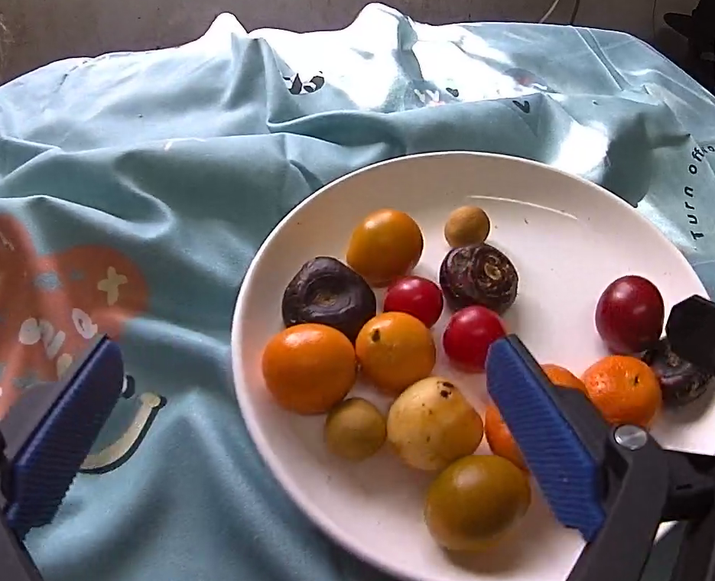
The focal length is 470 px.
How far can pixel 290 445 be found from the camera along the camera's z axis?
7.05 inches

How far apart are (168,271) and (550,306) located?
8.31 inches

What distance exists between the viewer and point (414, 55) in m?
0.424

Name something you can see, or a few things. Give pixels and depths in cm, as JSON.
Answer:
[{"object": "red tomato", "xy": [473, 337], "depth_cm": 20.7}, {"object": "white plate", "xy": [571, 196], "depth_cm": 28.1}, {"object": "tablecloth", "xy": [166, 196], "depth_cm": 25.6}]

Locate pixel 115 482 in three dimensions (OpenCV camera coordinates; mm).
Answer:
(-106, 93, 183)

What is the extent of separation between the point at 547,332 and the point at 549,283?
0.115 ft

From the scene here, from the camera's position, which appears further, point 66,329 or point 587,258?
point 587,258

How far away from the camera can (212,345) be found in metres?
0.209

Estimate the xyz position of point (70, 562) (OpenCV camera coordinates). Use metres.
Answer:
(-0.114, 0.124, 0.149)

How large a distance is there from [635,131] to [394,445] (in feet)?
1.014

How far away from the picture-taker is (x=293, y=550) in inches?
6.12

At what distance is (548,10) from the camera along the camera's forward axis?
35.83 inches

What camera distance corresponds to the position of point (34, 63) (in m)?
0.762

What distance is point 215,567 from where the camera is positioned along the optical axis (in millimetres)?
164

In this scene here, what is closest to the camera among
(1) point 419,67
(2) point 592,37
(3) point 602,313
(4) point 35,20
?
(3) point 602,313

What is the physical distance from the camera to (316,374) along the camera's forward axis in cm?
18.7

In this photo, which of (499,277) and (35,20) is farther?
(35,20)

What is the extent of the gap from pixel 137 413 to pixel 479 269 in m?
0.186
